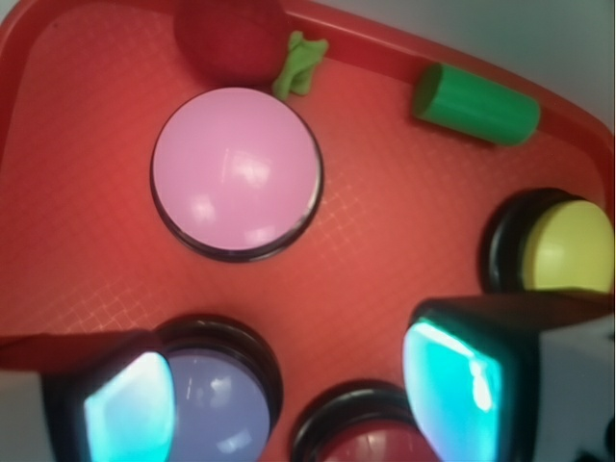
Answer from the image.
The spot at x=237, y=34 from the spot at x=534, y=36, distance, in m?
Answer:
0.171 meters
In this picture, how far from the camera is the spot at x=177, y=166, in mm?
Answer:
134 millimeters
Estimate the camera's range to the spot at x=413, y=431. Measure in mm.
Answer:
157 millimeters
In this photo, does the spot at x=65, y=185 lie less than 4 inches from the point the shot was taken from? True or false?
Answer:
False
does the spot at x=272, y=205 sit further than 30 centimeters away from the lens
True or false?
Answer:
False
